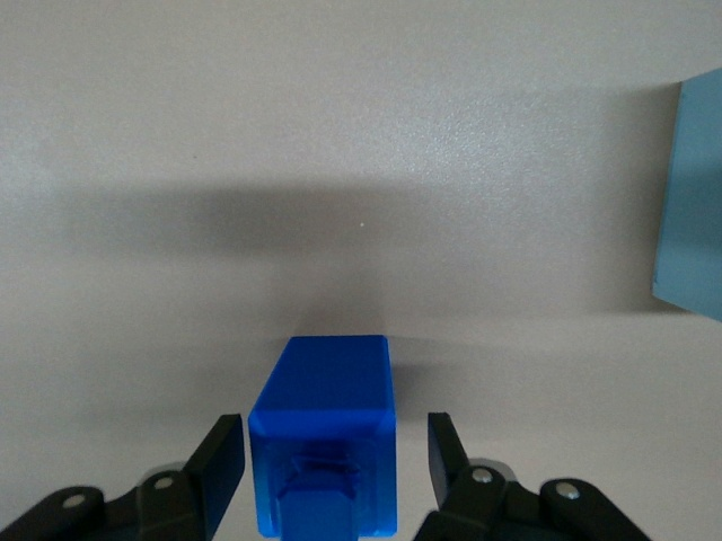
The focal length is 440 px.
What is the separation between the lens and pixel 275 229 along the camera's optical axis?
191 mm

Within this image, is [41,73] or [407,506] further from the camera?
[407,506]

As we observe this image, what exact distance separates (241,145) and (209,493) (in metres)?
0.13

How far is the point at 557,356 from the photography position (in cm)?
20.1

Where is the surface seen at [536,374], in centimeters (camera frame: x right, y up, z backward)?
(8.0, -4.9, -20.3)

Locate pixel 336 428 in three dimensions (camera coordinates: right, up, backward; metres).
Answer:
(-0.009, -0.049, -0.135)

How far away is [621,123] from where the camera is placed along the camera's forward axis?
181 mm

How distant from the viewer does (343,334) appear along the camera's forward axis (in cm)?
20.0

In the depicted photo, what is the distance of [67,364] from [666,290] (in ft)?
0.89

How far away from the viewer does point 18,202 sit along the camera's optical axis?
0.623 feet

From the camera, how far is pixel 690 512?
0.22m

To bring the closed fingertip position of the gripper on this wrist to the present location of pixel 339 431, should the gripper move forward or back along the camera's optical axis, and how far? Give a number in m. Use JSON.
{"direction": "back", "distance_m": 0.020}

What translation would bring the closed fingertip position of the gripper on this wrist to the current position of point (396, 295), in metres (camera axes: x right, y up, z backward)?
(0.023, 0.042, -0.041)

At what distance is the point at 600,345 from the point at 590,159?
3.33 inches

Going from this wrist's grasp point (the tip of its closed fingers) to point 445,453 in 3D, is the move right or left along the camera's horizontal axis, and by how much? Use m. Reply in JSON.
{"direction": "right", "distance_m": 0.031}

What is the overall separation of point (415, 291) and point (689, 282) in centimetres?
10.7

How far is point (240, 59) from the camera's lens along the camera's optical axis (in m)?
0.18

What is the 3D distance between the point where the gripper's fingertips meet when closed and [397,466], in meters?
0.08

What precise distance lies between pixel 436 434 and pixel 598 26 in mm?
171

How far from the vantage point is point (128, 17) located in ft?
0.57

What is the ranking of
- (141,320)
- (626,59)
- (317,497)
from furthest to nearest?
(141,320), (626,59), (317,497)

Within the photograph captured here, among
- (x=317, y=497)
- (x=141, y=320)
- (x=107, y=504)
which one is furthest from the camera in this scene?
(x=141, y=320)

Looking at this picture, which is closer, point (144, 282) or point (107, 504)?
point (107, 504)

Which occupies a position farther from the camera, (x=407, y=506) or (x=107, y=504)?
(x=407, y=506)

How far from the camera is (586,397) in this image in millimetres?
205

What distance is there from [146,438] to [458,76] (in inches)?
8.70

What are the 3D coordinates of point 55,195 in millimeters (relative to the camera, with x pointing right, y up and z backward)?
(-136, 33, -189)
